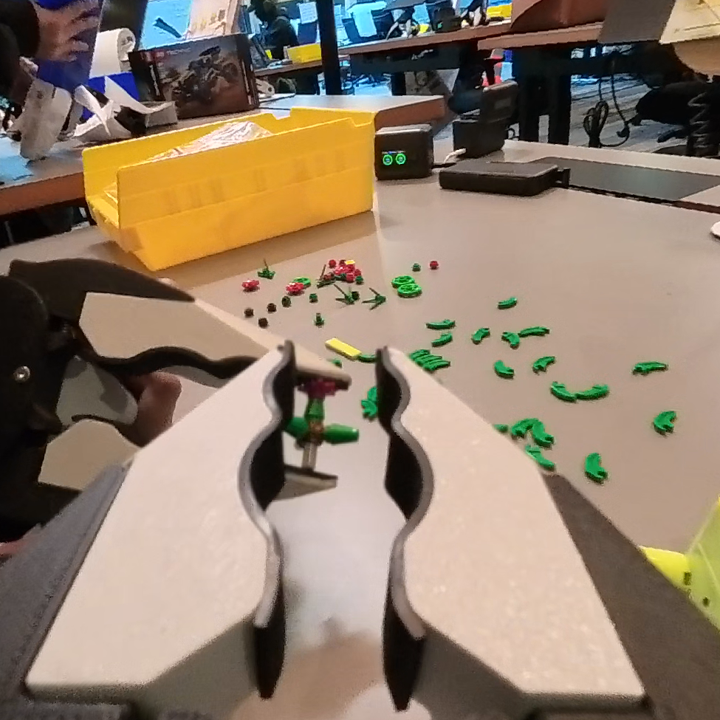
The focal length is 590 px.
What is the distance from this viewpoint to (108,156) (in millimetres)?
717

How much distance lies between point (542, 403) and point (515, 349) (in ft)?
0.20

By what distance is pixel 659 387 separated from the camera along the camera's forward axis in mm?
318

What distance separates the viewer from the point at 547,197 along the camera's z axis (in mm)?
660

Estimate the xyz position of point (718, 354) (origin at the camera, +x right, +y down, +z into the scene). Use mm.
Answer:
(199, -2, 340)

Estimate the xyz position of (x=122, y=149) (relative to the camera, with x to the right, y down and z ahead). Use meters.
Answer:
(-0.285, -0.248, 0.724)

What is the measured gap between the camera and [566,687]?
0.06m

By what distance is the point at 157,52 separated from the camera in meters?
1.29

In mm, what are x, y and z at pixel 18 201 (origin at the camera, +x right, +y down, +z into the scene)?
(-447, -204, 780)

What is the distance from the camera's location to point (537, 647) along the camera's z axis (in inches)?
2.61

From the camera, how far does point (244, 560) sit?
0.249 ft

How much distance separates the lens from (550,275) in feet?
1.55

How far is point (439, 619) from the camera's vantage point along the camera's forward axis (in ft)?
0.23
